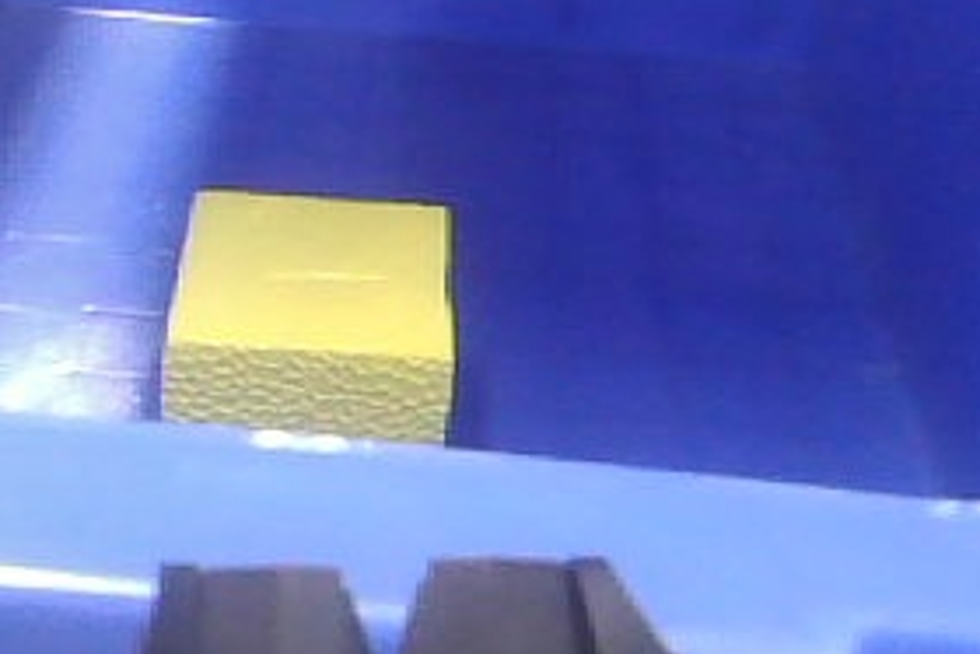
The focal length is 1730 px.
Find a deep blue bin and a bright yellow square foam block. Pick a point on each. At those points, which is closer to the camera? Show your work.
Deep blue bin: at (915, 110), depth ≈ 47.7 cm
Bright yellow square foam block: at (313, 302), depth ≈ 36.9 cm
Depths: 36.9 < 47.7
Answer: bright yellow square foam block
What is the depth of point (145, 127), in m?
0.535
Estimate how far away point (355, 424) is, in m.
0.375
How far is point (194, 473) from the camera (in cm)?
16.8
